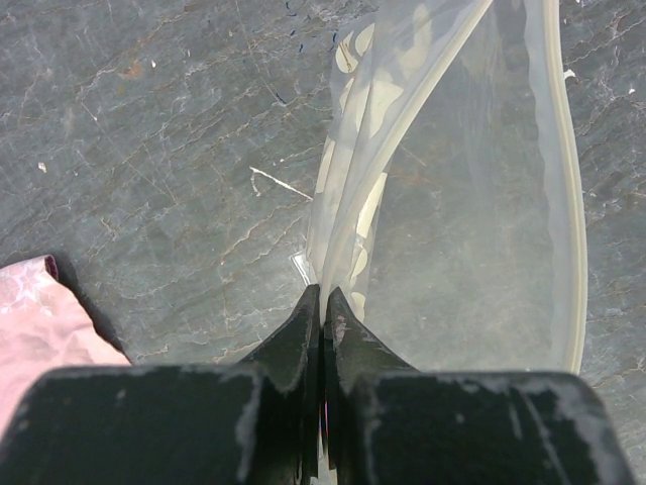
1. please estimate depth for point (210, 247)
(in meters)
Approximately 0.346 metres
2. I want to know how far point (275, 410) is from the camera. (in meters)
Approximately 0.043 metres
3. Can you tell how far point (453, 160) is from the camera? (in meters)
Approximately 0.309 metres
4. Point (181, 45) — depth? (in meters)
Approximately 0.327 metres
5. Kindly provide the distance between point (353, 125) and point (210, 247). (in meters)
Approximately 0.160 metres
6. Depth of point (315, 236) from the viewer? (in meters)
Approximately 0.331 metres
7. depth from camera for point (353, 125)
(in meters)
Approximately 0.314 metres
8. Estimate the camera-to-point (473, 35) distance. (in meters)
Approximately 0.296 metres
